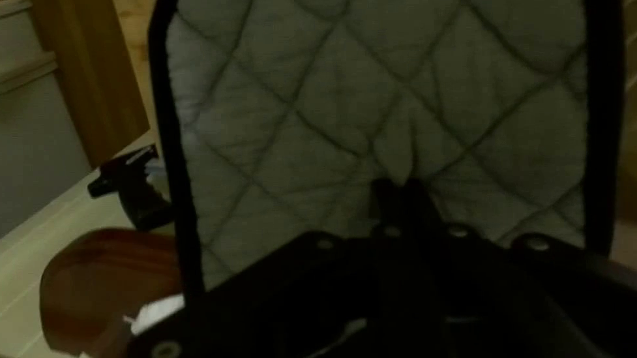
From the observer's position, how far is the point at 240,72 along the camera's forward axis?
187mm

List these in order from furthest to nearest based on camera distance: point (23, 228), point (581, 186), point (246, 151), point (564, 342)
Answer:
1. point (23, 228)
2. point (246, 151)
3. point (581, 186)
4. point (564, 342)

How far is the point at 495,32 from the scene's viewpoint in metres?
0.155

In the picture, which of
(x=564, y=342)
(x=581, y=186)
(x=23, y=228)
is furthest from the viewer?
(x=23, y=228)

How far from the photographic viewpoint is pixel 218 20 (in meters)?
0.181

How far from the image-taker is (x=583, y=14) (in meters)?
0.145

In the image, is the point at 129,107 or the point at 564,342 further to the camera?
the point at 129,107

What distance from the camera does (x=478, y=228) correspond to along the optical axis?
6.90 inches

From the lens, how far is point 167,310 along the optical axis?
38.7 centimetres

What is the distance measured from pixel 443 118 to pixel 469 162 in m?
0.018

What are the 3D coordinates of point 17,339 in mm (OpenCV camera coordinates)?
(-374, 199, 594)

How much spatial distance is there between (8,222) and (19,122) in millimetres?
352

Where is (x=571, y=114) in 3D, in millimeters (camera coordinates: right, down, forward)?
(82, -21, 157)

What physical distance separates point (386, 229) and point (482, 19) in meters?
0.078

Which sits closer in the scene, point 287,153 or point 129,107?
point 287,153

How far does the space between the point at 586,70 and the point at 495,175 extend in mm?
43

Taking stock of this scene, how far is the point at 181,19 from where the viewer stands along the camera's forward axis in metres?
0.182

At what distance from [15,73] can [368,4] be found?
1.769 meters

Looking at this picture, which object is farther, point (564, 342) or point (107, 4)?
point (107, 4)

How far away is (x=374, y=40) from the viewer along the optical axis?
0.169 m

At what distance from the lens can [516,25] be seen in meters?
0.152

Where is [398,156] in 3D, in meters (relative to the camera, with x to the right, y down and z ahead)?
(0.029, -0.008, 0.177)

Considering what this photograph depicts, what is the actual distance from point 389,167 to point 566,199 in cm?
6.0
